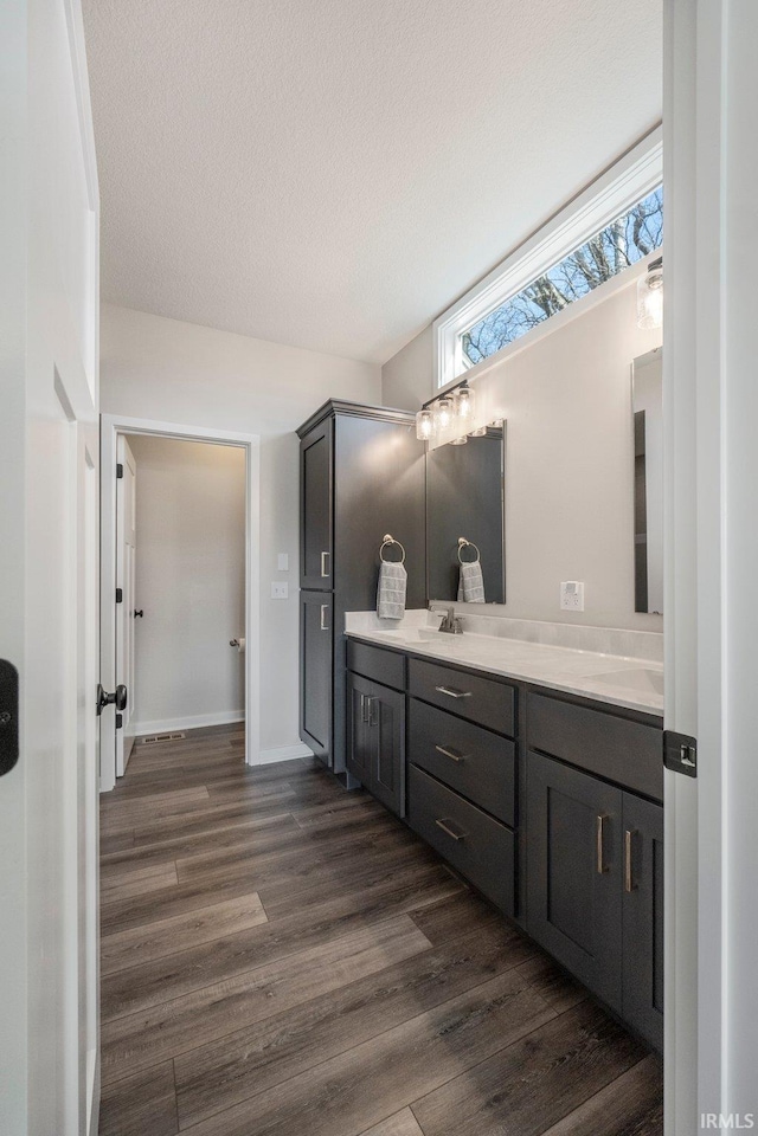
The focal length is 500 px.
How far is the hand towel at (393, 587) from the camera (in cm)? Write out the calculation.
Edge pixels: (393, 562), (389, 620)
Real span: about 32.8 cm
Span in pixels = sqrt((393 - 389)^2 + (620 - 562)^2) = 58 px
Depth = focal length * real span / span in pixels = 500 * 32.8 / 58 = 282.8 cm
